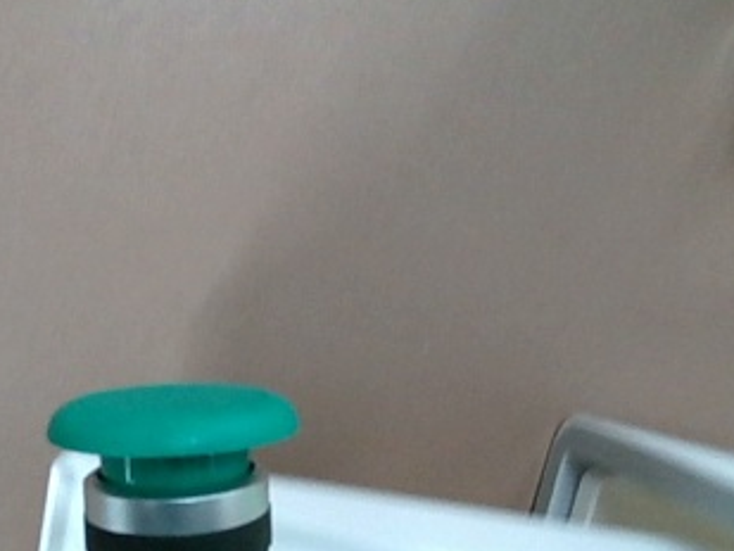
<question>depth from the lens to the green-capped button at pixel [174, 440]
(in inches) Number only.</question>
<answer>5.2</answer>
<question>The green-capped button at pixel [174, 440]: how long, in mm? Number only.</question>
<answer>35</answer>
